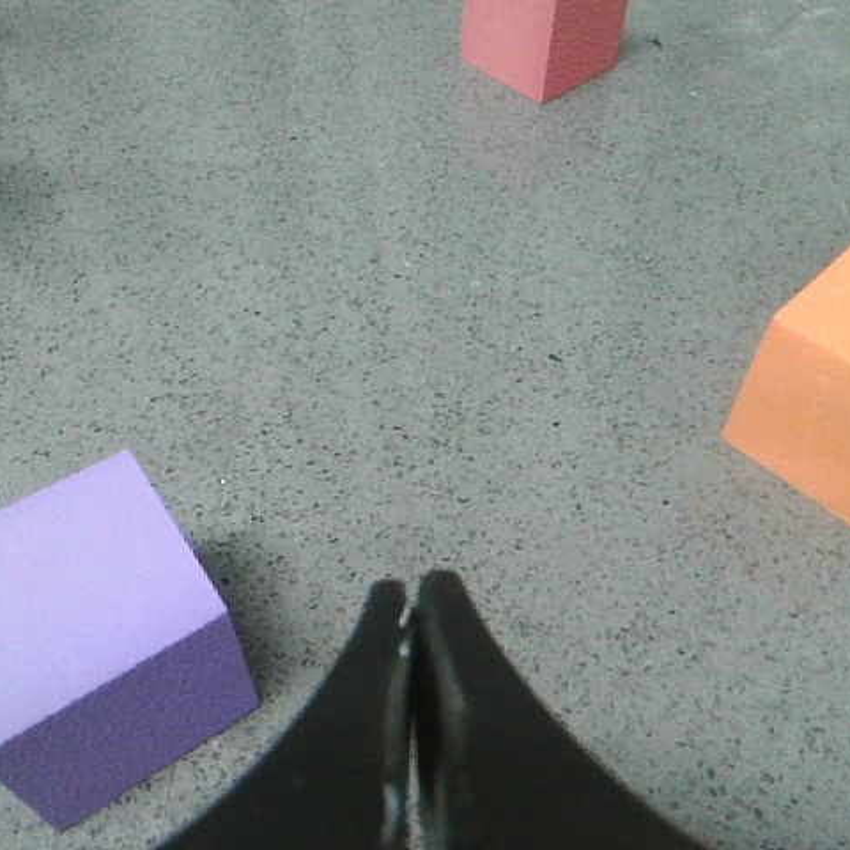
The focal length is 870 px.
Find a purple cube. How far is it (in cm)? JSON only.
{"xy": [78, 627], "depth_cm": 20.8}
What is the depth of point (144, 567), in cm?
21.8
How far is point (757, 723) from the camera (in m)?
0.256
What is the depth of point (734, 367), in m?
0.345
